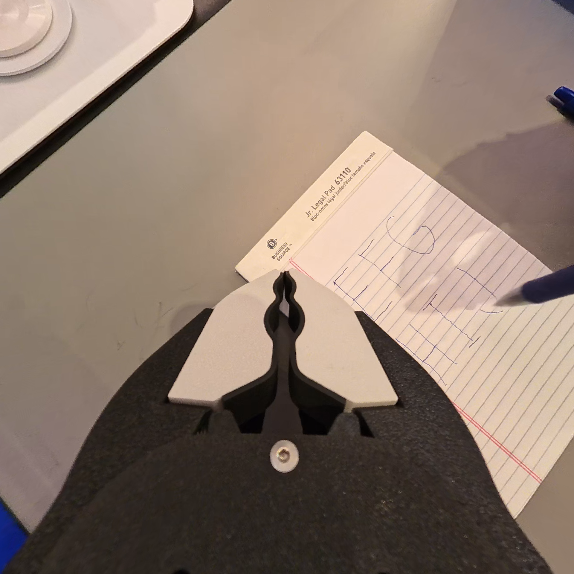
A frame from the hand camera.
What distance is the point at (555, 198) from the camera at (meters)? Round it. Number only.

0.15

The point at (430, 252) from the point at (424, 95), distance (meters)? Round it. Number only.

0.11

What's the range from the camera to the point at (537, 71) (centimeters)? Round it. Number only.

17

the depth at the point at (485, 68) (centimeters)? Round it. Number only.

17

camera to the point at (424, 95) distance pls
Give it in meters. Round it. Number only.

0.17

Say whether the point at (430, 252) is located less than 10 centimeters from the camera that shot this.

No

